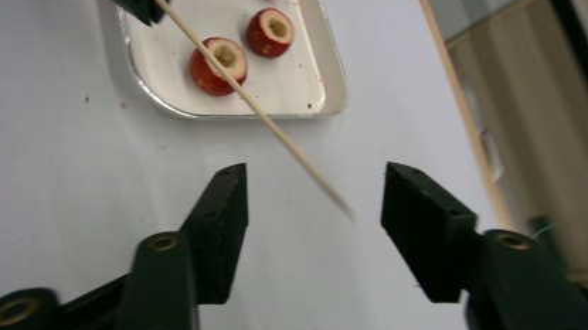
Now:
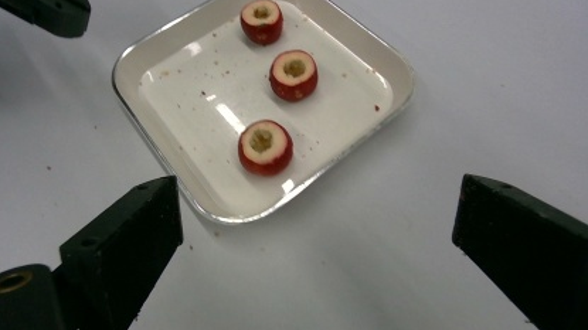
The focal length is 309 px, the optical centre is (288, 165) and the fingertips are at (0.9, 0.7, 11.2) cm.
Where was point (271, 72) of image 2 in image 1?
[257, 15]
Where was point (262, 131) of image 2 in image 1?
[228, 51]
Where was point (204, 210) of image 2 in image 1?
[133, 69]
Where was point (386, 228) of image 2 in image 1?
[273, 191]
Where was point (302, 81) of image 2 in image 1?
[278, 41]
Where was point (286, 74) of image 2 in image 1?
[268, 27]
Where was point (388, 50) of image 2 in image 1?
[340, 73]
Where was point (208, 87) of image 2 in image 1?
out of view
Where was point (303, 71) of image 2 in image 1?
[281, 36]
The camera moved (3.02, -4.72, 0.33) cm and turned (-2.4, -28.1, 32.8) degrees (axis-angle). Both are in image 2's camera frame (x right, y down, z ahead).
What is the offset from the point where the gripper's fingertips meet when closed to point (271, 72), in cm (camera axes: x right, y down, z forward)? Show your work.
Match in image 1: (257, 15)
Lens distortion: small
Corrected for the turn = (257, 15) rotated by (2.4, 28.1, -32.8) degrees = (321, -3)
Parallax in y = -3 − 72 = -75 px
Pixels from centre = -3 − 165 = -168 px
Depth = (focal length × move down − pixels from centre × move ahead) ÷ parallax = (309 × (-4.72) − (-168) × 0.33) ÷ (-75) = (-1458.48 − (-55.44)) ÷ (-75) = -1403.04 ÷ (-75) = 18.7 cm
Right of the camera = (x − centre x) × depth ÷ focal length = (271 − 288) × 18.7 ÷ 309 = -1.0 cm
Down from the camera = (y − centre y) × depth ÷ focal length = (72 − 165) × 18.7 ÷ 309 = -5.6 cm
From the fingertips = (right, down, depth) − fingertips = (-1.0, -5.6, 18.7) − (0.9, 0.7, 11.2) = (-1.9, -6.3, 7.5) cm
Is that point where the fingertips would close? no
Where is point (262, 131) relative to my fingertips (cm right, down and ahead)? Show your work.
Match in image 1: (228, 51)
Lens distortion: small
Corrected for the turn = (228, 51) rotated by (2.4, 28.1, -32.8) degrees = (318, 47)
Parallax in y = 47 − 131 = -84 px
Pixels from centre = 47 − 165 = -118 px
Depth = (focal length × move down − pixels from centre × move ahead) ÷ parallax = (309 × (-4.72) − (-118) × 0.33) ÷ (-84) = (-1458.48 − (-38.94)) ÷ (-84) = -1419.54 ÷ (-84) = 16.9 cm
Right of the camera = (x − centre x) × depth ÷ focal length = (262 − 288) × 16.9 ÷ 309 = -1.4 cm
Down from the camera = (y − centre y) × depth ÷ focal length = (131 − 165) × 16.9 ÷ 309 = -1.9 cm
From the fingertips = (right, down, depth) − fingertips = (-1.4, -1.9, 16.9) − (0.9, 0.7, 11.2) = (-2.3, -2.6, 5.7) cm
Is that point where the fingertips would close? no
